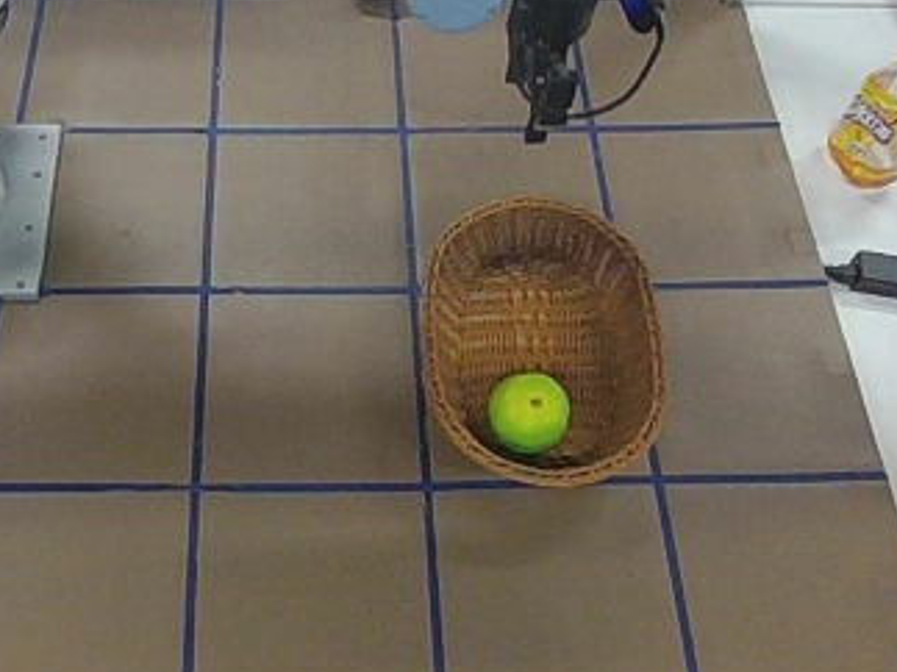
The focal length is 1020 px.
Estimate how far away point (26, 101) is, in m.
1.325
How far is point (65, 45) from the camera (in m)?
1.369
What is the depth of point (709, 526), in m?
1.034
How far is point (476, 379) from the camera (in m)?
1.104
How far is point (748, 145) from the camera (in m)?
1.279
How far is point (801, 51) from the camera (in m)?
1.463
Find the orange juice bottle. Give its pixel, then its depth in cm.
(890, 118), 126.1 cm
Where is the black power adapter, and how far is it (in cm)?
(867, 270), 126.1 cm
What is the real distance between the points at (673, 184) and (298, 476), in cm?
59.6
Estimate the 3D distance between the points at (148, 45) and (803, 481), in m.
0.957
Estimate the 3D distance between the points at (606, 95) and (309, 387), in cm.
56.7
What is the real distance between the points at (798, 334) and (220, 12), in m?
0.841
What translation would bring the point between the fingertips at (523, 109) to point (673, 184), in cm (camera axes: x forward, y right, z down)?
18.2, 22.3, 5.1
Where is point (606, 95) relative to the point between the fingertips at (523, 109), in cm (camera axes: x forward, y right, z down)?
24.7, 16.0, -7.3
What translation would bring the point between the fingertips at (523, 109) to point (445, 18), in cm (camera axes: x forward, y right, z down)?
-28.2, -12.0, -0.7
